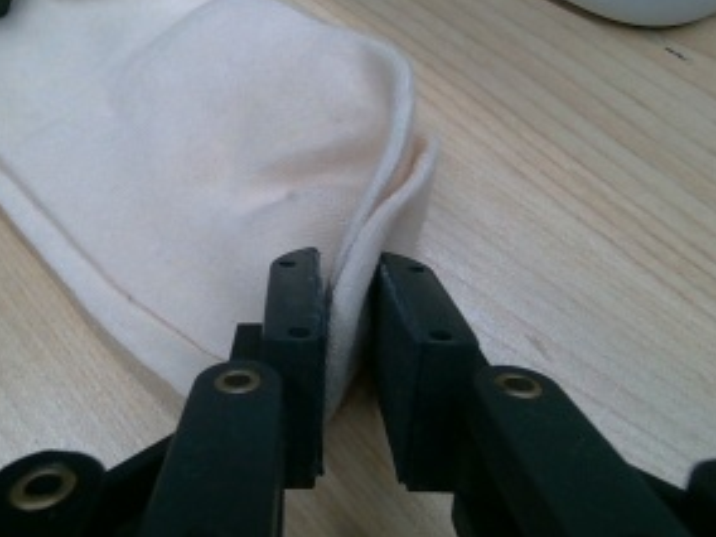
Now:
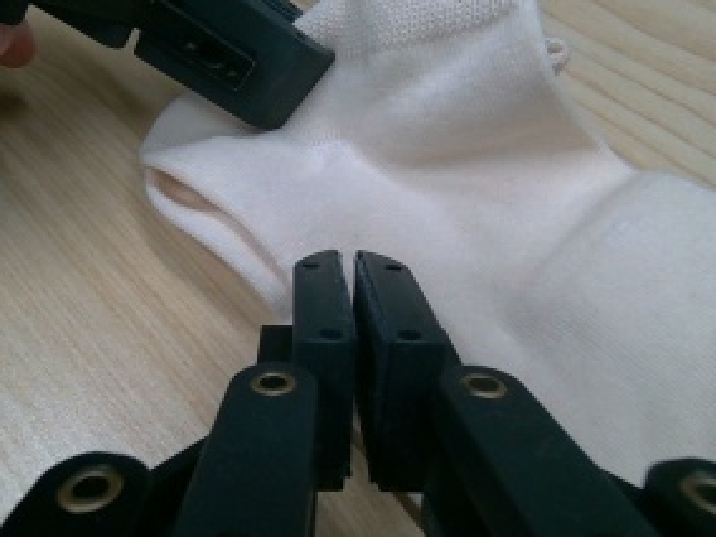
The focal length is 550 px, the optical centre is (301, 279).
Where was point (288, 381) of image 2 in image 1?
on the gripper
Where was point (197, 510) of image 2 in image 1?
on the gripper
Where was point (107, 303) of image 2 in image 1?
hidden
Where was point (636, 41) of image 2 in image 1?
out of view
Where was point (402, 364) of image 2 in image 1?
on the gripper
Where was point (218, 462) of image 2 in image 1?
on the gripper
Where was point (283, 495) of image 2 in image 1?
on the gripper
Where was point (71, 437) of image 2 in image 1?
out of view
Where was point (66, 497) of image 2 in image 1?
on the gripper
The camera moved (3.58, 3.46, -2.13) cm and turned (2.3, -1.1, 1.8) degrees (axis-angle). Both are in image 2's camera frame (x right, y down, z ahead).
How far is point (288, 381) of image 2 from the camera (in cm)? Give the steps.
Same point in image 1: it moves with the camera, so can't triangulate
Depth by eye ~ 6.8 cm
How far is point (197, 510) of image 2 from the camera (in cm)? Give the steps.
Same point in image 1: it moves with the camera, so can't triangulate
Depth by eye ~ 5.1 cm
